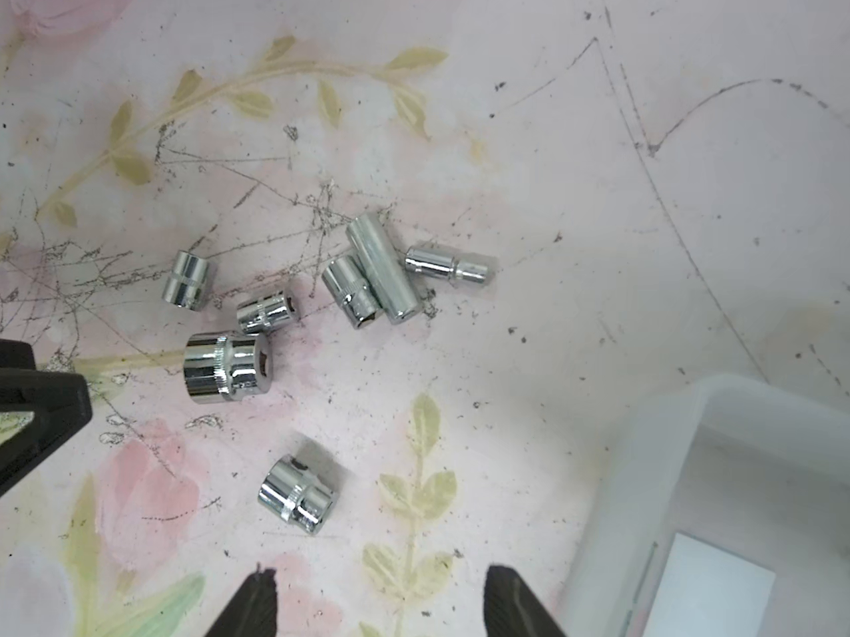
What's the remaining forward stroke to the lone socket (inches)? about 3.3 inches
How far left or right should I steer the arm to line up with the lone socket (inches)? left by 1.4 inches
